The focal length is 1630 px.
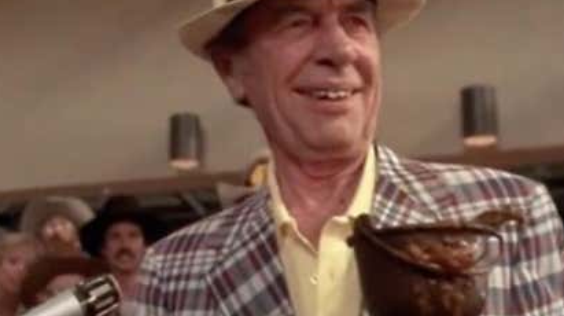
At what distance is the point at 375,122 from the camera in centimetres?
155

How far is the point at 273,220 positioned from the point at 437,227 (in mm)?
459

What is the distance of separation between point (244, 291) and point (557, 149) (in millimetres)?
5385

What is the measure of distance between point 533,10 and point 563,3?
0.13 metres

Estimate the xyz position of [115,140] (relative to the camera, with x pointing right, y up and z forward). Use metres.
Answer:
(-0.75, 0.08, 7.36)

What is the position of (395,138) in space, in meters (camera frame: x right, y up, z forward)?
(0.48, 0.08, 6.93)

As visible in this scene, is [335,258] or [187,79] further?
[187,79]

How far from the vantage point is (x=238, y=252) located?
61.8 inches

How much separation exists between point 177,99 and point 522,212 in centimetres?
587

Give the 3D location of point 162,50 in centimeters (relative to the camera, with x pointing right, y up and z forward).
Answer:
(-54, 48, 734)

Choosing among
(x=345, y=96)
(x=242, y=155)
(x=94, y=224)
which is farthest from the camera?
(x=242, y=155)

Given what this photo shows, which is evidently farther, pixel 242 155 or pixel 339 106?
pixel 242 155

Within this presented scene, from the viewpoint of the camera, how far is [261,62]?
5.13 feet

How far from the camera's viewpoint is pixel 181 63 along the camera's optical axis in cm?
731

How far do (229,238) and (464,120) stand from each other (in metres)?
5.16

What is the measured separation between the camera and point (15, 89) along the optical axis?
24.8 feet

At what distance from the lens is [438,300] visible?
1.12 m

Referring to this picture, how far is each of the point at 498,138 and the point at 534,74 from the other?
12.1 inches

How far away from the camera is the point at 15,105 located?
297 inches

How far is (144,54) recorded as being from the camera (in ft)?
24.1

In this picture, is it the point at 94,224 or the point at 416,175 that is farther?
the point at 94,224

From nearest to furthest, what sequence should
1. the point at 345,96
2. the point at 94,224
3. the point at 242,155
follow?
1. the point at 345,96
2. the point at 94,224
3. the point at 242,155

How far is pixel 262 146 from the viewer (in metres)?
6.91
